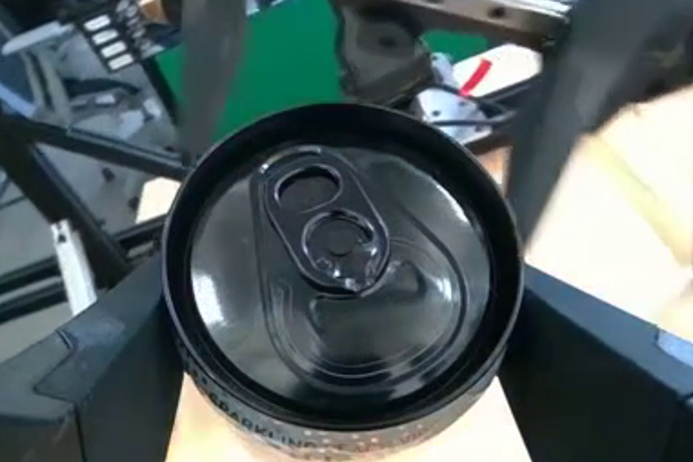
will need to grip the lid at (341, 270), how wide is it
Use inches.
1.7
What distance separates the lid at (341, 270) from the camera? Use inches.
3.4
